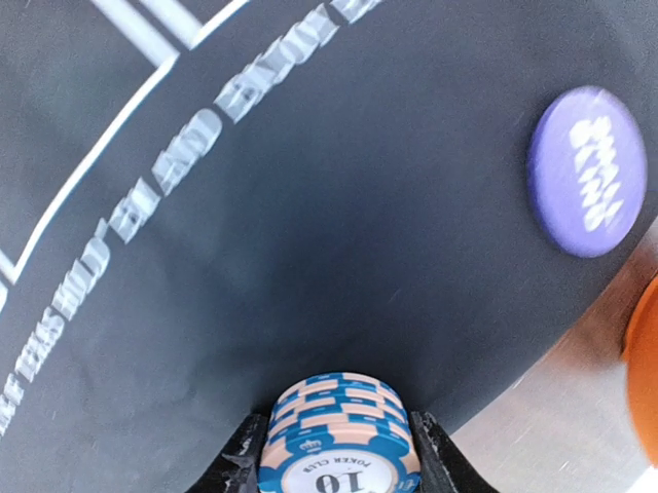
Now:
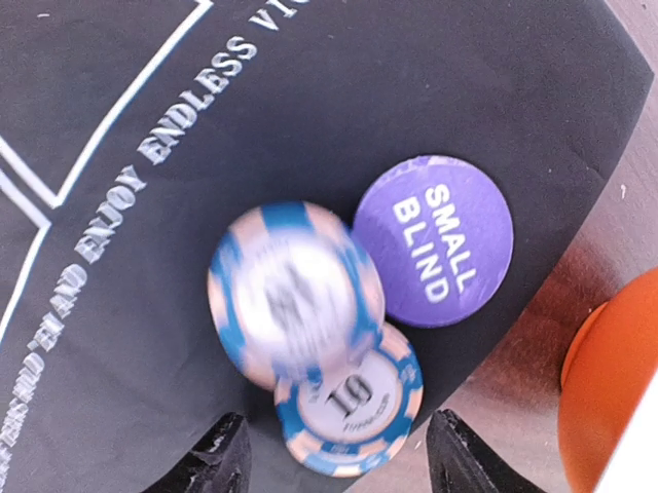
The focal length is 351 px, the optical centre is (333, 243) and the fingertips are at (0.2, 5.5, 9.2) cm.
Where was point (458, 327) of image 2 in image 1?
[597, 260]
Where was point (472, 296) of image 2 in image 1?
[614, 230]
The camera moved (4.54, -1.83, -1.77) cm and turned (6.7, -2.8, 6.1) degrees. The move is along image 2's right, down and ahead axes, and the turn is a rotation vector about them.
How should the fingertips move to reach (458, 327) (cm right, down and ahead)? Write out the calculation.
Match in image 1: (597, 260)
Lens distortion: too large to triangulate
Depth by eye: about 9.9 cm
Right of the camera: about 3.8 cm
Down from the camera: about 2.5 cm
From the fingertips = (right, down, depth) - fingertips = (3.8, 2.5, 9.9) - (0.2, 5.5, 9.2) = (3.6, -3.0, 0.7) cm
If I closed now, would that point be between the fingertips? no
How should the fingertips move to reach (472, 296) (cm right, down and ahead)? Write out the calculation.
Match in image 1: (614, 230)
Lens distortion: too large to triangulate
Depth by eye: about 9.2 cm
Right of the camera: about 3.9 cm
Down from the camera: about 1.5 cm
From the fingertips = (right, down, depth) - fingertips = (3.9, 1.5, 9.2) - (0.2, 5.5, 9.2) = (3.7, -4.0, 0.0) cm
If I closed now, would that point be between the fingertips? no
